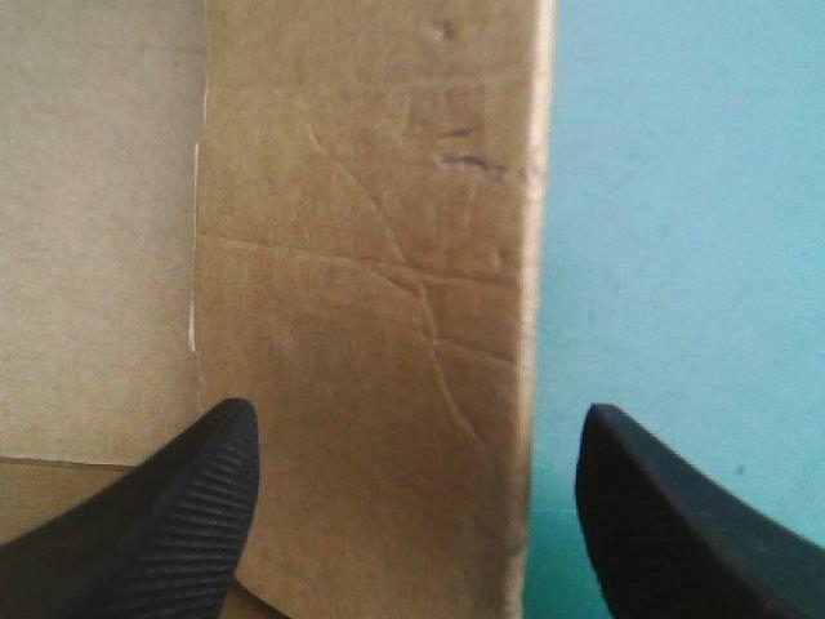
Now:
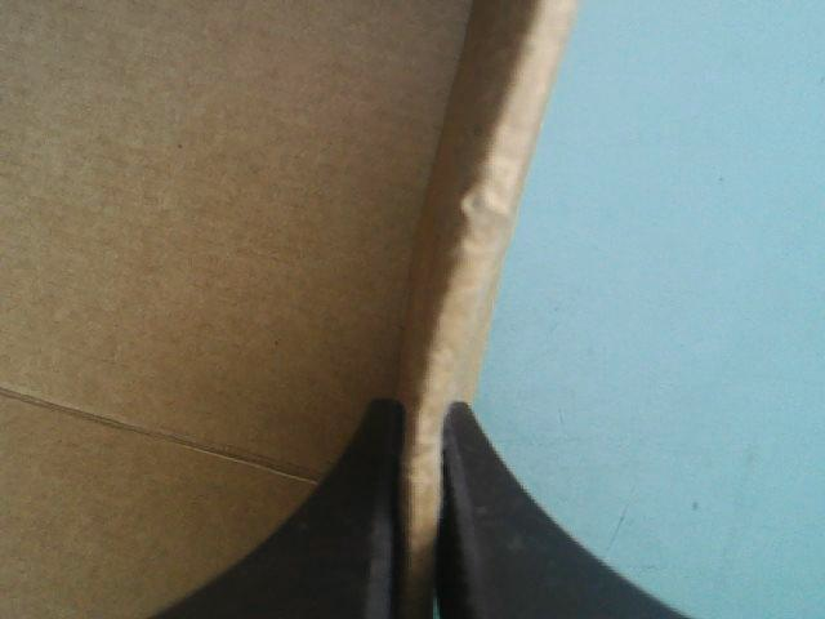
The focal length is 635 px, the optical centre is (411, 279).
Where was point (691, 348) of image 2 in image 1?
[775, 246]
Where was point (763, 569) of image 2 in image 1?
hidden
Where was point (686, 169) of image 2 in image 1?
out of view
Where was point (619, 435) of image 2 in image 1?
[627, 344]
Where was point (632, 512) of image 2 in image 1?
hidden
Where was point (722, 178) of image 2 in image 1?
out of view
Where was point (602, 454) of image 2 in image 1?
[595, 365]
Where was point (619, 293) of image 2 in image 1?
[694, 140]
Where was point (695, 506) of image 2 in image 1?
[702, 456]
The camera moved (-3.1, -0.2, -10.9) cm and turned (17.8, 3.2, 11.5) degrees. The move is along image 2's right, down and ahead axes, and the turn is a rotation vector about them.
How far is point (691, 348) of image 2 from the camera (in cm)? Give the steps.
In image 1: (775, 246)
Lens distortion: small
Without the rotation = (775, 246) rotated by (-17.8, -3.2, -11.5) degrees = (740, 375)
Shift in x = 740 - 691 = 49 px
Pixels from centre = 740 - 411 = 329 px
Depth = (focal length * move right - pixels from centre * move ahead) / shift = (635 * (-3.1) - 329 * (-10.9)) / 49 = (-1968.5 - (-3586.1)) / 49 = 1617.6 / 49 = 33.0 cm
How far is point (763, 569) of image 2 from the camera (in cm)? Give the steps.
In image 1: hidden, so can't triangulate
Depth: about 31.0 cm
